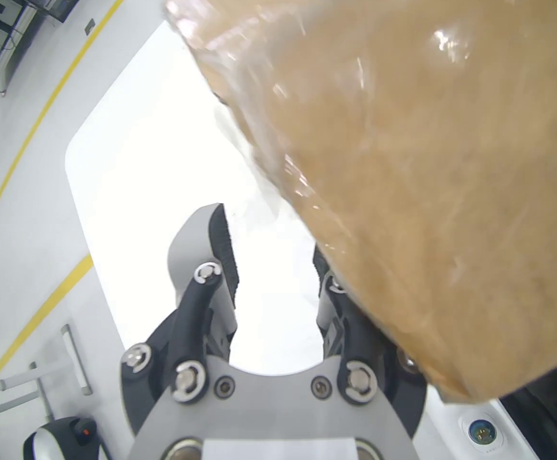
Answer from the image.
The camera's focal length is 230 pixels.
Along the camera's viewing axis, point 132,70 is 39 centimetres out.
Along the camera's viewing axis, point 71,269 is 142 centimetres out.
Along the camera's viewing axis, point 281,423 is 6 centimetres out.
Along the camera's viewing axis, point 71,311 is 140 centimetres out.
Along the camera's viewing axis, point 71,294 is 141 centimetres out.
Along the camera's viewing axis, point 466,411 is 41 centimetres out.
